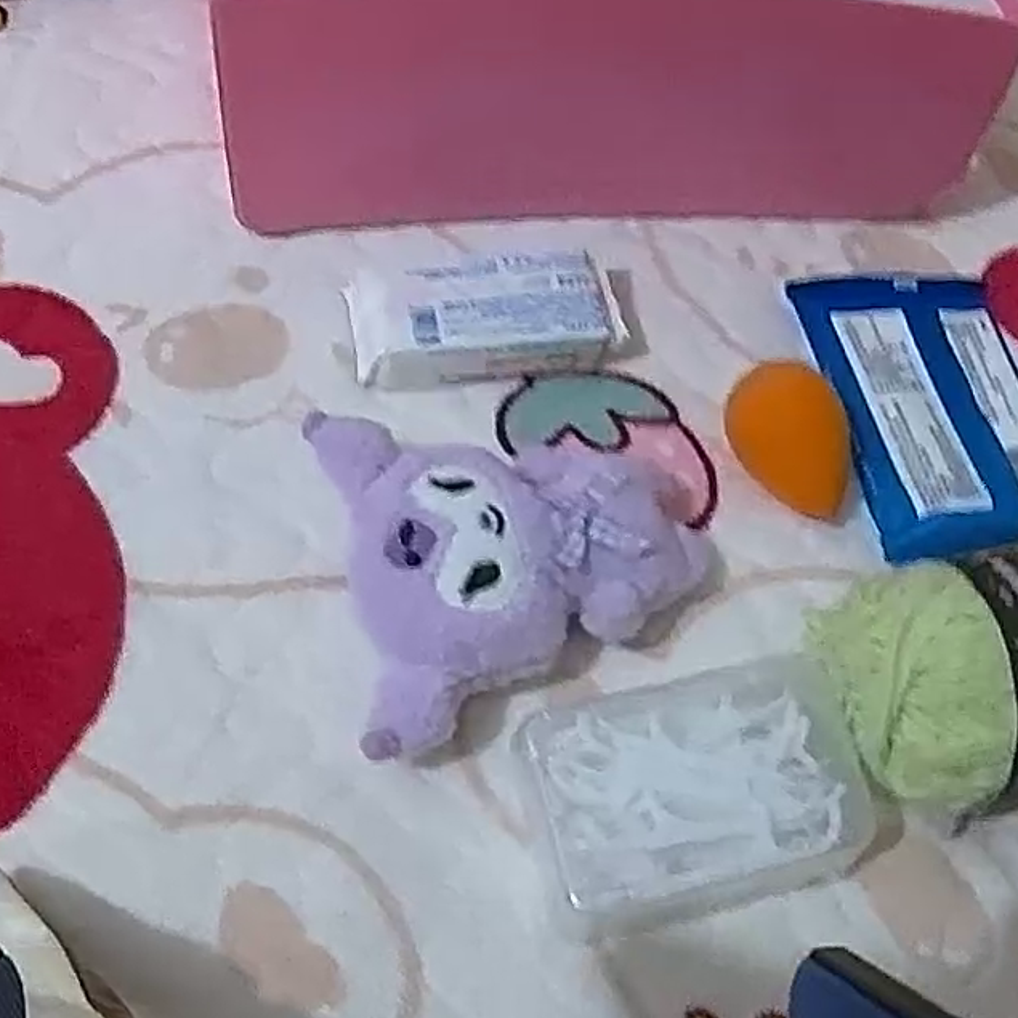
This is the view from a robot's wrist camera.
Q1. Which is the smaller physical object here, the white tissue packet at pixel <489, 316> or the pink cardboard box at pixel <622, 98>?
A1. white tissue packet

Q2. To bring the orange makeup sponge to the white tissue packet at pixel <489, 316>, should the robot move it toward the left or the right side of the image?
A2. left

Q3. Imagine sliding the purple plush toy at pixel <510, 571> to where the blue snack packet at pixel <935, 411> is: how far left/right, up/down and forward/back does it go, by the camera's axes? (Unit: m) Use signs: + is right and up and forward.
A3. (+0.153, +0.062, +0.049)

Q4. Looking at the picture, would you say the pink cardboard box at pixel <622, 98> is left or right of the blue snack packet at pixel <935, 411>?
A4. left

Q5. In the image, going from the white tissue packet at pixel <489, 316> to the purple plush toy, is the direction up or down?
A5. down

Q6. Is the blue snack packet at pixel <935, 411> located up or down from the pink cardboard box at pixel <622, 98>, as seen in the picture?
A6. down

